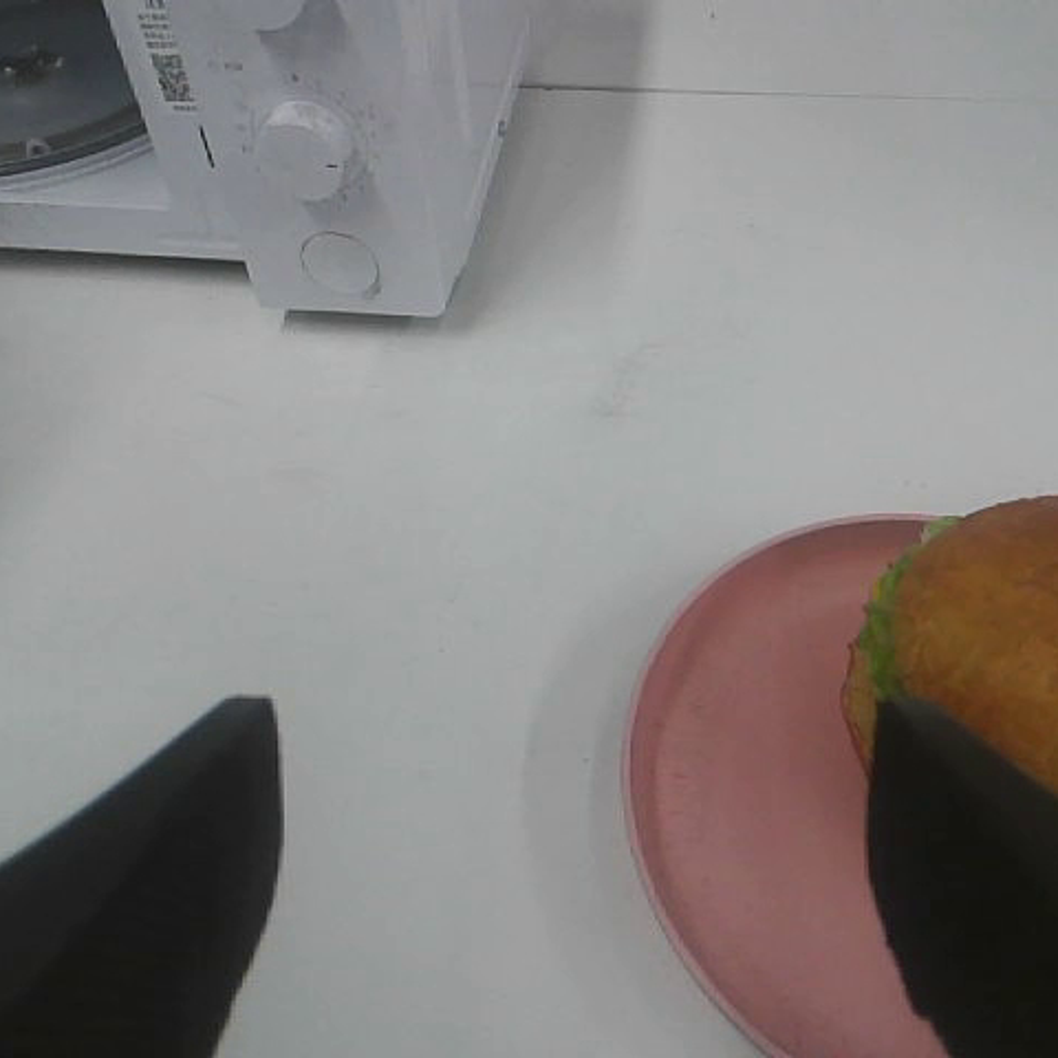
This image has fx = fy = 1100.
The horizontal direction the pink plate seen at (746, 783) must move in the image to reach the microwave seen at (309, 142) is left.
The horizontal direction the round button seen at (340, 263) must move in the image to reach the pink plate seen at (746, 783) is right.
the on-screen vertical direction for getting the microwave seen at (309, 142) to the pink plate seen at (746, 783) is down
